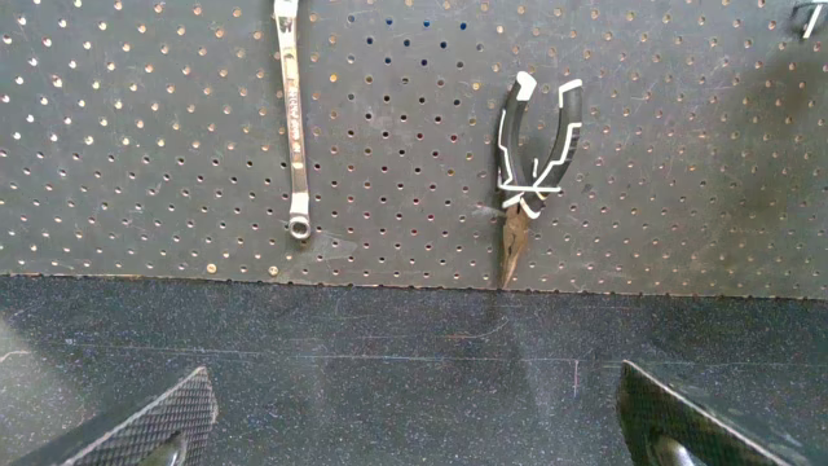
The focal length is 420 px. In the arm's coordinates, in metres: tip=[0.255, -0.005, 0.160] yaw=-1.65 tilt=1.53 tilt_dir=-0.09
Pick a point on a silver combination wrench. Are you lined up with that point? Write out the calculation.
Silver combination wrench: pixel (296, 130)
Spot straight below the gripper: below the picture
Offset right in the picture ≈ -0.091 m
Offset up in the picture ≈ 0.228 m
Picture right, in the arm's axes = (cos(yaw), sin(yaw)) = (cos(-1.65), sin(-1.65)) = (-0.079, -0.997)
Picture up, in the arm's axes = (-sin(yaw), cos(yaw)) = (0.997, -0.079)
Move = offset right × picture right + offset up × picture up = -0.091 × (-0.079, -0.997) + 0.228 × (0.997, -0.079) = (0.235, 0.073) m
Goal = tip + move = (0.255, -0.005) + (0.235, 0.073) = (0.490, 0.068) m
Distance to move = √(0.235² + 0.073²) = 0.246 m
Lined up (within 0.02 m)? 0.246 ≥ 0.02, so no
